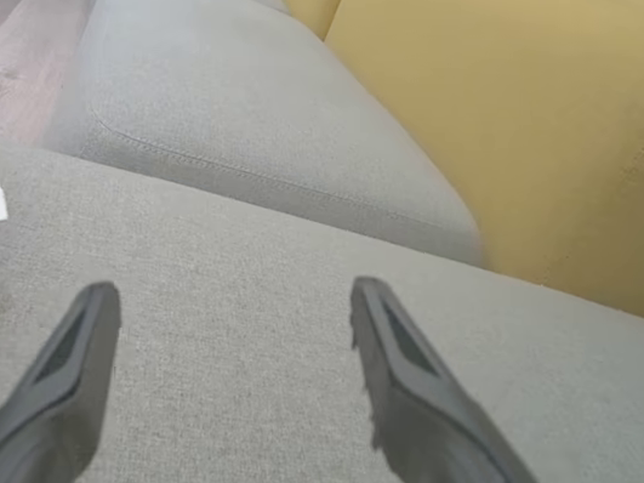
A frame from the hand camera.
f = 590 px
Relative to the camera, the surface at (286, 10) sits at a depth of 184.5 centimeters.
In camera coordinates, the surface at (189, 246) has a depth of 38.8 centimeters.
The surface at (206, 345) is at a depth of 31.1 centimeters.
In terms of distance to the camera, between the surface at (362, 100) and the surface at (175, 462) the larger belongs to the surface at (362, 100).
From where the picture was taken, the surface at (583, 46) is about 83.5 centimeters away.
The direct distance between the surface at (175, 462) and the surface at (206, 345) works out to 7.7 centimeters.
